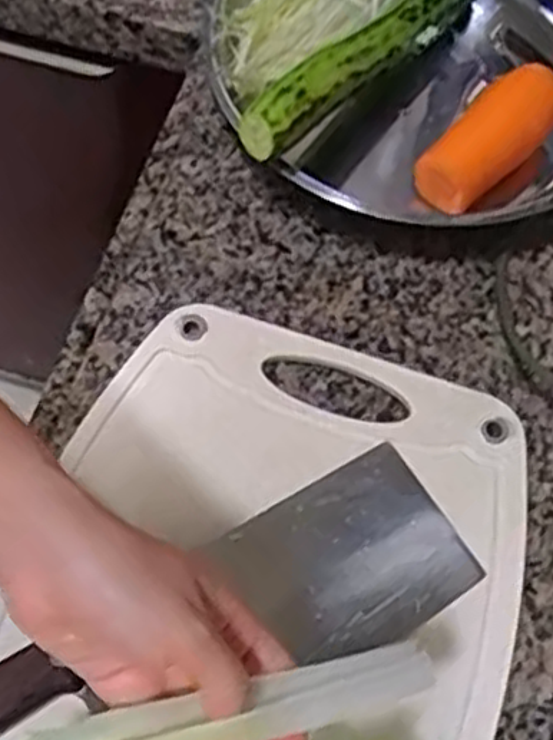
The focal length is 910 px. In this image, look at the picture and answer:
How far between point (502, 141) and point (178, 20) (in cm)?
25.7

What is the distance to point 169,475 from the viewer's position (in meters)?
0.50

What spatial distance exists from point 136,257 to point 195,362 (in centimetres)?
8.5

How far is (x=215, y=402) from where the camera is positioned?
1.711 ft

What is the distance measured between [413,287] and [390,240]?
0.04 meters

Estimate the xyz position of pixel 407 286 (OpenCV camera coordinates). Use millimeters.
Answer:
(81, -51, 571)

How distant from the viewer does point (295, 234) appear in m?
0.59

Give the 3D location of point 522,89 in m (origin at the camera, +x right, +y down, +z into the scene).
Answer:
(0.153, -0.173, 0.584)

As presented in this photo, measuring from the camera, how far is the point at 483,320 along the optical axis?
55.8cm

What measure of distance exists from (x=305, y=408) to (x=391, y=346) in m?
0.07

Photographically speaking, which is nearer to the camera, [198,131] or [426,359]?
[426,359]

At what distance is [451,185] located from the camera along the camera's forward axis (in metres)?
0.57

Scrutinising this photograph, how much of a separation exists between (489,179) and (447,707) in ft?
1.01

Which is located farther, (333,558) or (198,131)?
(198,131)

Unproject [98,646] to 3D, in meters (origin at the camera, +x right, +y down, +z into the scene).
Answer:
(-0.071, 0.110, 0.353)

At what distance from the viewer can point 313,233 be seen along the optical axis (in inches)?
23.09

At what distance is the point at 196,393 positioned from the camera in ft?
1.72

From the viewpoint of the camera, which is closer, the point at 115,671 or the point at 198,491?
the point at 115,671

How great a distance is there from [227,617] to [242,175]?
331 millimetres

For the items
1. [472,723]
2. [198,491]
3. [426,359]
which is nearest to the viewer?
[472,723]

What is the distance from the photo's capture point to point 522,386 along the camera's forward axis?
541 millimetres

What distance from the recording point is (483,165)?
0.56m

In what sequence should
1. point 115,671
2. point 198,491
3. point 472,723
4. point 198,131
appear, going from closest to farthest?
point 115,671 → point 472,723 → point 198,491 → point 198,131
